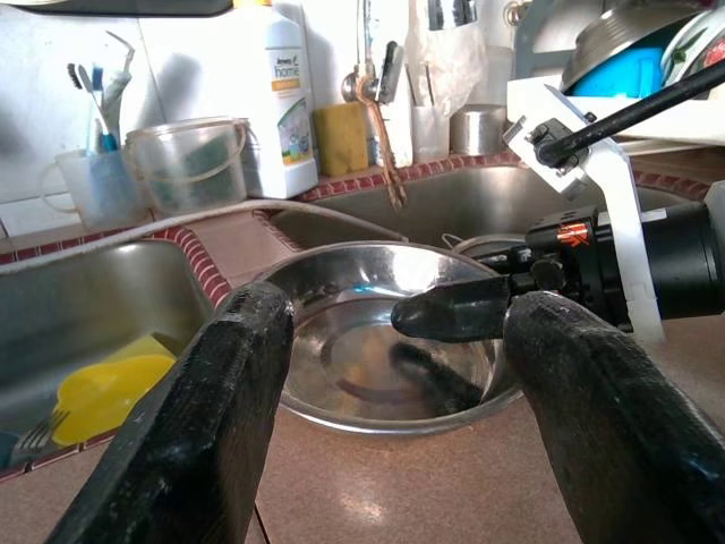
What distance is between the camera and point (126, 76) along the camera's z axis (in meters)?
0.443

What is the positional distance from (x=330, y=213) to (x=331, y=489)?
0.418 metres

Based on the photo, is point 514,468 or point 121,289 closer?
point 514,468

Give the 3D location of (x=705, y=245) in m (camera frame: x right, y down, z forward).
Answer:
(0.126, -0.009, 0.168)

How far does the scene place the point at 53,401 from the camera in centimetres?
47.0

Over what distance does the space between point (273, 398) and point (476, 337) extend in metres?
0.148

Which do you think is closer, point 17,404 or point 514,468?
point 514,468

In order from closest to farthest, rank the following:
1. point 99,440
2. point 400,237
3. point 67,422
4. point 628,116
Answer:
1. point 628,116
2. point 99,440
3. point 67,422
4. point 400,237

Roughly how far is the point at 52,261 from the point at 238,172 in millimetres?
201

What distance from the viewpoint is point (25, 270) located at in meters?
0.440

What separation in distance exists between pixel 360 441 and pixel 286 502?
0.039 metres

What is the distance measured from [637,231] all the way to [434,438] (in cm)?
11.3

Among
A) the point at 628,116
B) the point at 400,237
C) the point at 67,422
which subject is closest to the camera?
the point at 628,116

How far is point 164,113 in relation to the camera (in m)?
0.539

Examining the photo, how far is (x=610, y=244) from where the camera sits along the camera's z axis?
7.13 inches

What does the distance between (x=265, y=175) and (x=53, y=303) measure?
25.6 cm

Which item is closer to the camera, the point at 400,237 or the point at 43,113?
the point at 43,113

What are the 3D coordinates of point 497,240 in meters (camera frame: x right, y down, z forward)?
(0.179, -0.038, 0.617)

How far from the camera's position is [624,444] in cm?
6.2

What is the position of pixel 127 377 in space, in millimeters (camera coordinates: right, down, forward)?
(-217, 100, 415)

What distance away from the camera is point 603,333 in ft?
0.250

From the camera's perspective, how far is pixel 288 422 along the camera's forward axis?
20.6 cm

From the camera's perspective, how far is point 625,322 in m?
0.185
